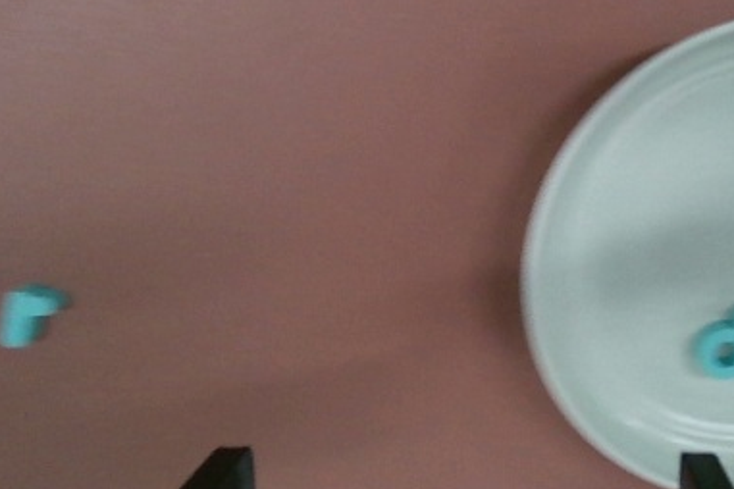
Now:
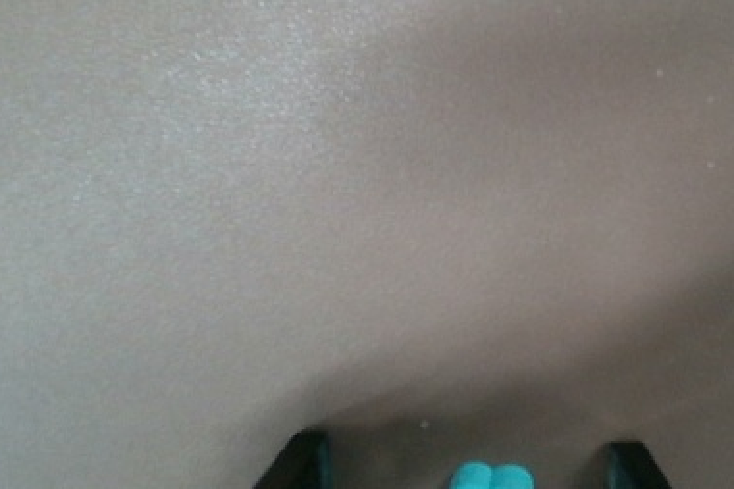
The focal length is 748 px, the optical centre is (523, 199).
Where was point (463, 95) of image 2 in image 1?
[55, 105]
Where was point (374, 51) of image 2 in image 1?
[13, 72]
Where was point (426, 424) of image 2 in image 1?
[13, 258]
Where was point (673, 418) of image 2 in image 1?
[138, 283]
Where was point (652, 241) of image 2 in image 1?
[138, 197]
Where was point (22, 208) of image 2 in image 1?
out of view
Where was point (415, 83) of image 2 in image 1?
[31, 93]
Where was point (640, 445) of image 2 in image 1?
on the gripper
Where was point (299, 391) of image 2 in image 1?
out of view
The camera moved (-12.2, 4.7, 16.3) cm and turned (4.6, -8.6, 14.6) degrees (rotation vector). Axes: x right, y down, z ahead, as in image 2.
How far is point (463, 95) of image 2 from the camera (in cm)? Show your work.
Match in image 1: (55, 105)
Lens distortion: small
Without the rotation = (55, 105) rotated by (-4.6, 8.6, -14.6) degrees = (198, 268)
Shift in x = 198 - 463 = -265 px
Pixels from centre = 198 - 523 = -325 px
Depth = (focal length * move right - pixels from centre * move ahead) / shift = (748 * (-12.2) - (-325) * 16.3) / (-265) = (-9125.6 - (-5297.5)) / (-265) = -3828.1 / (-265) = 14.4 cm
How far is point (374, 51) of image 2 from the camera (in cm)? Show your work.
Match in image 1: (13, 72)
Lens distortion: small
Without the rotation = (13, 72) rotated by (-4.6, 8.6, -14.6) degrees = (157, 248)
Shift in x = 157 - 374 = -217 px
Pixels from centre = 157 - 523 = -366 px
Depth = (focal length * move right - pixels from centre * move ahead) / shift = (748 * (-12.2) - (-366) * 16.3) / (-217) = (-9125.6 - (-5965.8)) / (-217) = -3159.8 / (-217) = 14.6 cm
